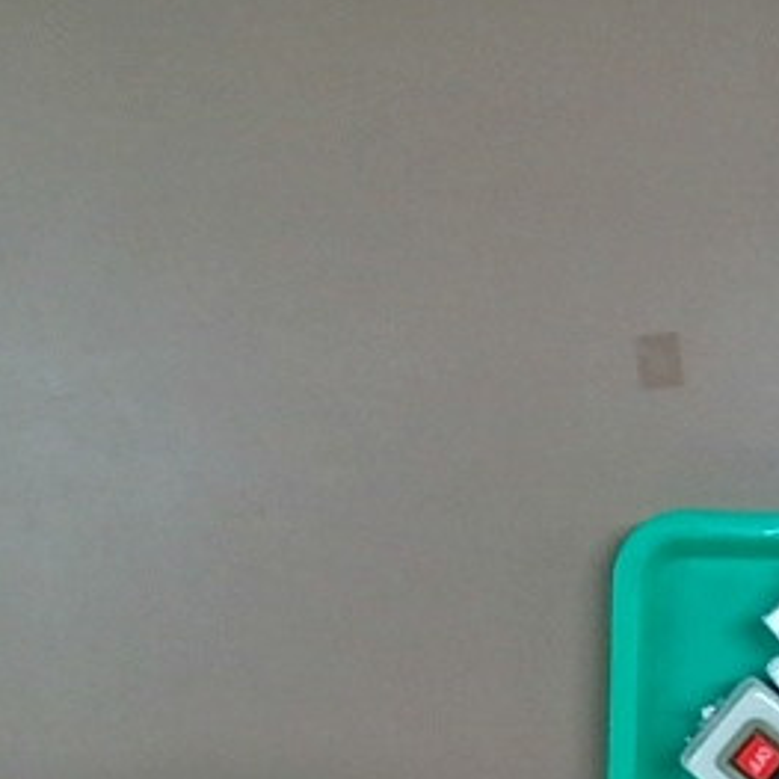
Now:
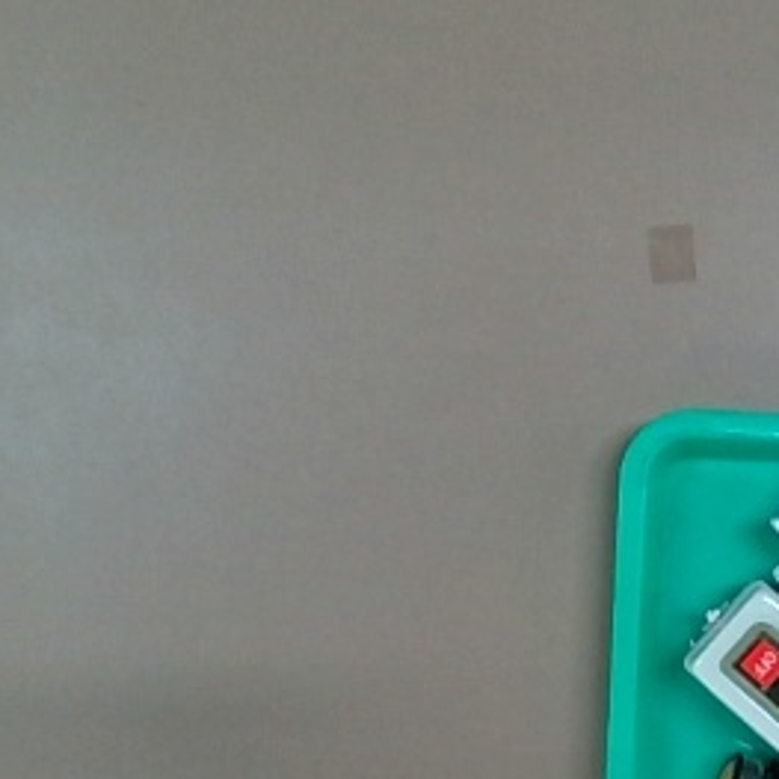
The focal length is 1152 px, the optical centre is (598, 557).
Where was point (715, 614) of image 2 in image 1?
[710, 710]
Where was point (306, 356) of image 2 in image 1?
[307, 466]
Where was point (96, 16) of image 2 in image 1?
[106, 148]
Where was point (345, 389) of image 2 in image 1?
[344, 497]
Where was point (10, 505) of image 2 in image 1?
[18, 615]
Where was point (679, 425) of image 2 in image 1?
[671, 525]
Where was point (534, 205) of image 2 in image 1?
[525, 318]
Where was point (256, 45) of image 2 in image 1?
[258, 173]
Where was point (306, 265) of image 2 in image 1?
[306, 378]
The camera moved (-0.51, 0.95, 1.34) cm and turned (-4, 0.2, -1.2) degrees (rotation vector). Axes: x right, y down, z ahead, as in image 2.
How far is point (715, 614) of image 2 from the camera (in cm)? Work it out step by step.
Match in image 1: (710, 710)
Lens distortion: small
Corrected for the turn = (710, 710) rotated by (4, -0.2, 1.2) degrees = (703, 631)
Shift in y = 631 − 614 = 17 px
Pixels from centre = 631 − 557 = 74 px
Depth = (focal length × move down − pixels from centre × move ahead) ÷ shift = (1152 × 0.95 − 74 × 1.34) ÷ 17 = (1094.4 − 99.16) ÷ 17 = 995.24 ÷ 17 = 58.5 cm
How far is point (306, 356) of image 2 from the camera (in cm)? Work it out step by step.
Match in image 1: (307, 466)
Lens distortion: small
Corrected for the turn = (307, 466) rotated by (4, -0.2, 1.2) degrees = (303, 378)
Shift in y = 378 − 356 = 22 px
Pixels from centre = 378 − 557 = -179 px
Depth = (focal length × move down − pixels from centre × move ahead) ÷ shift = (1152 × 0.95 − (-179) × 1.34) ÷ 22 = (1094.4 − (-239.86)) ÷ 22 = 1334.26 ÷ 22 = 60.6 cm
